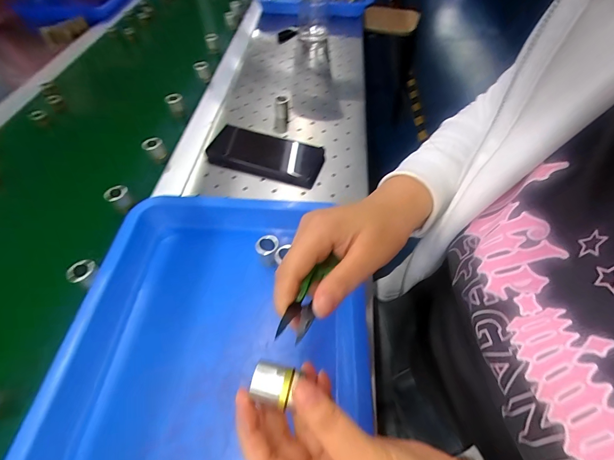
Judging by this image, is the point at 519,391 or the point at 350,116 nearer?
the point at 519,391

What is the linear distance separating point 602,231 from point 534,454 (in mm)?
127

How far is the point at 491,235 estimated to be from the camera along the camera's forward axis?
0.685 ft

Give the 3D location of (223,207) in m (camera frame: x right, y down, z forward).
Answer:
(-0.097, -0.026, 0.361)

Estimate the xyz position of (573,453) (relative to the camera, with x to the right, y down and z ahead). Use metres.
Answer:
(0.130, 0.109, 0.152)

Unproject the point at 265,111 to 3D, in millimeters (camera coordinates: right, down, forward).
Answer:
(-71, -202, 528)

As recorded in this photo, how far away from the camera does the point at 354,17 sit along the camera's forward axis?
0.77 m

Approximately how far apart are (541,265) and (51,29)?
0.98 meters

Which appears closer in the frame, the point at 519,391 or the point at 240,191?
the point at 519,391

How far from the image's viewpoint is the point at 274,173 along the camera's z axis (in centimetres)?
43.4

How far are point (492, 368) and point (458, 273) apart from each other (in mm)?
72

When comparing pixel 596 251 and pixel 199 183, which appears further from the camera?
pixel 199 183

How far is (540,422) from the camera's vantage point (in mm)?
165

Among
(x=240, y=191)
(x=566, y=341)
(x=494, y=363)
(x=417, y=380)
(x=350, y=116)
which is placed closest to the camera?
(x=566, y=341)

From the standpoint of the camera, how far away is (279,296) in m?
0.20

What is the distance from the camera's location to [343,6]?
0.76 metres

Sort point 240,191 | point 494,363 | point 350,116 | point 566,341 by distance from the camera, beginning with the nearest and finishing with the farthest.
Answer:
1. point 566,341
2. point 494,363
3. point 240,191
4. point 350,116

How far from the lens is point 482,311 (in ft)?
0.67

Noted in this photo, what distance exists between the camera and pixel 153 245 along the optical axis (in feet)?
1.14

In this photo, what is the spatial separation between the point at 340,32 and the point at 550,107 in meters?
0.69

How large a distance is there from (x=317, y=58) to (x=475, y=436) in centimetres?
67.3

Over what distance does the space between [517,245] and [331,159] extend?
30.0 centimetres

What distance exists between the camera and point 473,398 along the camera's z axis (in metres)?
0.27
